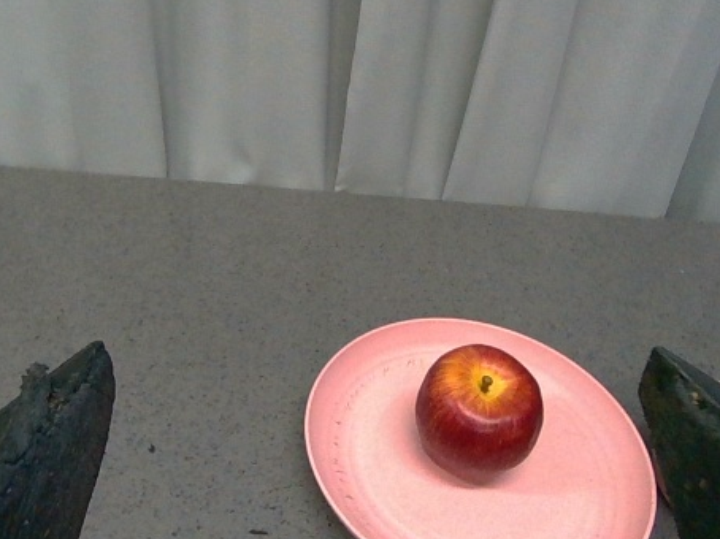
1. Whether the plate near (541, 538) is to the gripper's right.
yep
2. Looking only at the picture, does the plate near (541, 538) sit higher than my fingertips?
nope
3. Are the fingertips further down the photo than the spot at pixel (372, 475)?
nope
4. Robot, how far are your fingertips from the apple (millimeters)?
~302mm
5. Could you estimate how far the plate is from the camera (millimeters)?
~381mm
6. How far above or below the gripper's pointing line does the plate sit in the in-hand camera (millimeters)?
down: 274mm
